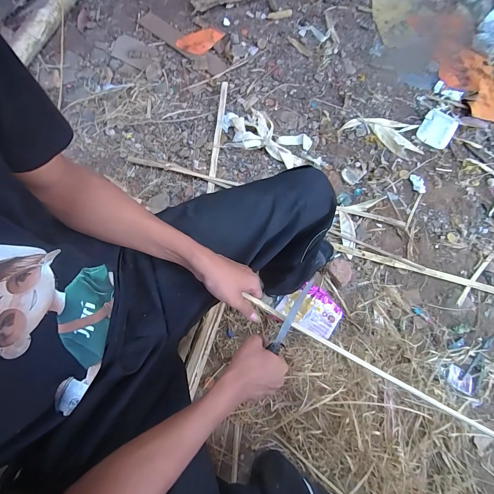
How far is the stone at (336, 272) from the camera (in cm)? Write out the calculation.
Endpoints: (333, 259), (348, 283)
Physical span ~ 9.2 cm
Span in pixels = sqrt((348 - 333)**2 + (283 - 259)**2) = 28 px
Focal length ~ 280 px
Depth = focal length * physical span / span in pixels = 280 * 9.2 / 28 = 92.0 cm
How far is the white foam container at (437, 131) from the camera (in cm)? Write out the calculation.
Endpoints: (446, 113), (428, 145)
Physical span ~ 15.2 cm
Span in pixels = sqrt((446 - 428)**2 + (145 - 113)**2) = 37 px
Depth = focal length * physical span / span in pixels = 280 * 15.2 / 37 = 115.0 cm
